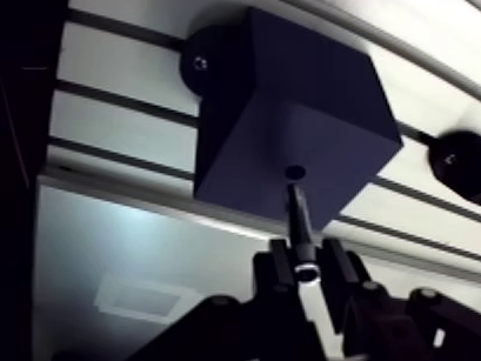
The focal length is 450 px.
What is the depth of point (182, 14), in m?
0.214
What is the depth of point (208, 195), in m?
0.220
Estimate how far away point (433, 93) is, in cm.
24.8
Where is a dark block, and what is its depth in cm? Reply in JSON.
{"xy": [299, 114], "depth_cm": 17.9}
